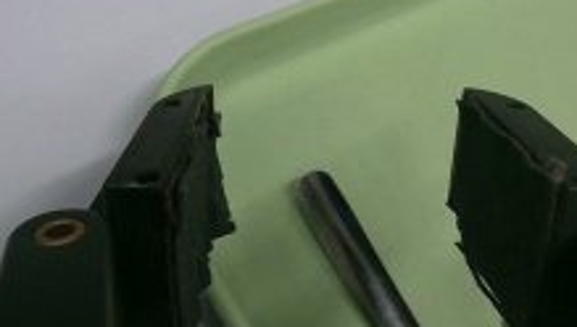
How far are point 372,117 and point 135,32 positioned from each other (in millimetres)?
66

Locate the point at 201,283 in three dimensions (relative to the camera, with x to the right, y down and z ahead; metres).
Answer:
(-0.013, 0.018, 0.088)

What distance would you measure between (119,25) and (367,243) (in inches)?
3.34

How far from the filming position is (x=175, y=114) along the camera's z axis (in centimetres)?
9.0

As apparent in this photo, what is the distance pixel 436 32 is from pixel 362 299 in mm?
83

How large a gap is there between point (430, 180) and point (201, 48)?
6.3 cm

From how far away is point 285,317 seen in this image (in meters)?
0.12

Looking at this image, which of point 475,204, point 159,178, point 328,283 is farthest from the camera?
point 328,283

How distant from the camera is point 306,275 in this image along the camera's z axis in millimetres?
121

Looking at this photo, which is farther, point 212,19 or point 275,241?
point 212,19

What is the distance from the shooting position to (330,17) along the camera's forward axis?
0.15 m

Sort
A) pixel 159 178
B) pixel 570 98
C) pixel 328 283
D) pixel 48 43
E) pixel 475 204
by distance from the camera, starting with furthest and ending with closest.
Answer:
pixel 570 98
pixel 48 43
pixel 328 283
pixel 475 204
pixel 159 178

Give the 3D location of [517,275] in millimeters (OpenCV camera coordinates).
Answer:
(32, 16, 82)

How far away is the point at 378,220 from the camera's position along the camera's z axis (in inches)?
5.14

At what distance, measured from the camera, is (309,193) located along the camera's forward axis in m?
0.13

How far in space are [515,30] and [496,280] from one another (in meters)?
0.11

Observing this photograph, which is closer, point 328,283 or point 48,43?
point 328,283

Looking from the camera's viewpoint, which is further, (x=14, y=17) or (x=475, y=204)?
(x=14, y=17)

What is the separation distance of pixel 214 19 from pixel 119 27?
2.6 cm

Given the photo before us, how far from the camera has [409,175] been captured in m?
0.14

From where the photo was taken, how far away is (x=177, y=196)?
75 mm

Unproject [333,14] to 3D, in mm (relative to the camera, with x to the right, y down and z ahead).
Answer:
(12, -39, 149)

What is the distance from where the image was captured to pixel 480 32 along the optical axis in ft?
0.55
